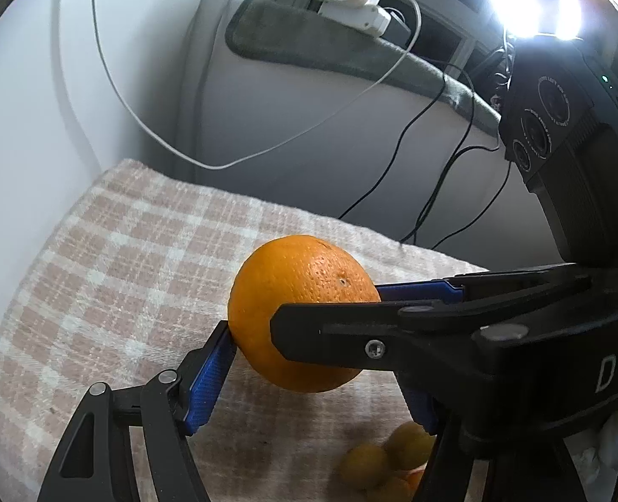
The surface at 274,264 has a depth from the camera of 100 mm.
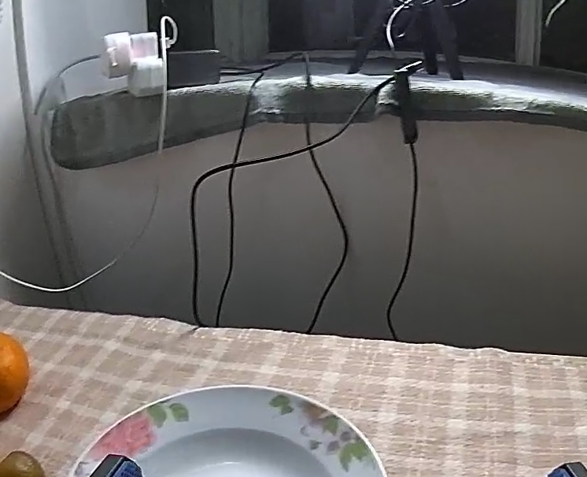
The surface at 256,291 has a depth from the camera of 563 mm.
